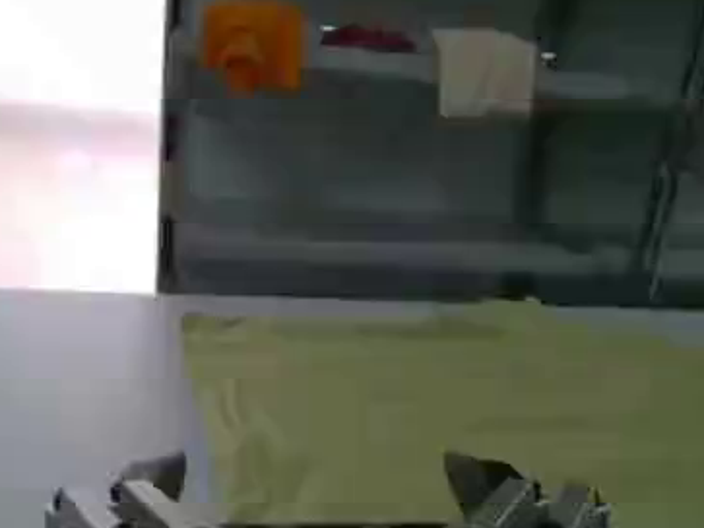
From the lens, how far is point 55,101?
5.217 ft

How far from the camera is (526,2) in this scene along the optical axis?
1.68 meters

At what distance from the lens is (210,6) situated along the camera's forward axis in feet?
3.65

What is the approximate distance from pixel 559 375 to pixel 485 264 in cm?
80.0

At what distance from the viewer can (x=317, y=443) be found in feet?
1.33

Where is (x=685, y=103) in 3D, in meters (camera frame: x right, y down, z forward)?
(0.616, -0.295, 1.290)

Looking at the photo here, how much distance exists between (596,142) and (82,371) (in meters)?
1.57

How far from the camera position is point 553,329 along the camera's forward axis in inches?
27.87

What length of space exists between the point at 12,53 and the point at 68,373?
1402 millimetres

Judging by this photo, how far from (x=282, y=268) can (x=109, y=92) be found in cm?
63.3

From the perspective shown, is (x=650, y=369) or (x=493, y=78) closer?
(x=650, y=369)

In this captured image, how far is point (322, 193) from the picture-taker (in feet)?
5.34

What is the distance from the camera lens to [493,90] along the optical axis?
4.226 feet

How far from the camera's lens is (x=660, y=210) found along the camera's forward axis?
133.9 centimetres

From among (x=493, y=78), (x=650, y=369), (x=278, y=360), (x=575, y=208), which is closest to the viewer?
(x=278, y=360)

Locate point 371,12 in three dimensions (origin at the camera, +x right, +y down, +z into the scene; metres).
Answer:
(0.040, -0.596, 1.582)

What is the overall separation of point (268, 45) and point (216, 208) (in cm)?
42.9

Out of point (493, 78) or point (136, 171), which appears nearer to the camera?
point (493, 78)

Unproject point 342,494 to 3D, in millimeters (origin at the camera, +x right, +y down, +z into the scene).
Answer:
(-6, 131, 357)

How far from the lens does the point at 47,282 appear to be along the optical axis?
1687 mm

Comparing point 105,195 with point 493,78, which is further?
point 105,195

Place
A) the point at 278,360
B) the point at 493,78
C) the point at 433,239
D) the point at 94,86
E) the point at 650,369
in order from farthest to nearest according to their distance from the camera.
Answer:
the point at 94,86 → the point at 433,239 → the point at 493,78 → the point at 650,369 → the point at 278,360

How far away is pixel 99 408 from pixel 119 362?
8.1 cm
